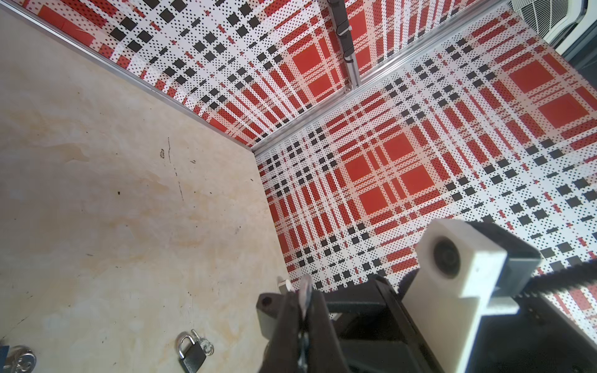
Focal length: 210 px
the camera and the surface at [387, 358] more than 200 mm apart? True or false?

false

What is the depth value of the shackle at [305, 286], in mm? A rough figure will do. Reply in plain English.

The z-distance from the camera to the shackle at [305, 286] is 93 mm.

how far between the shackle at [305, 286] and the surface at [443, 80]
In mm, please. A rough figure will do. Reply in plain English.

The segment joining the shackle at [305, 286] and the surface at [443, 80] has a length of 804 mm.

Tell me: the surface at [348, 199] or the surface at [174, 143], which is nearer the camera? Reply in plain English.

Weighing the surface at [348, 199] against the surface at [174, 143] for camera distance, the nearer is the surface at [174, 143].

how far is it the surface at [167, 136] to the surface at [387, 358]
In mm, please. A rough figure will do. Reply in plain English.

Measured point to point, the surface at [167, 136] and the surface at [387, 358] are 531 mm apart.

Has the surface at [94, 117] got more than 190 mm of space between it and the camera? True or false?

true

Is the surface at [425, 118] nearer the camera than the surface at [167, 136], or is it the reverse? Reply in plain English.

Weighing the surface at [425, 118] against the surface at [167, 136] for camera distance, the nearer is the surface at [167, 136].

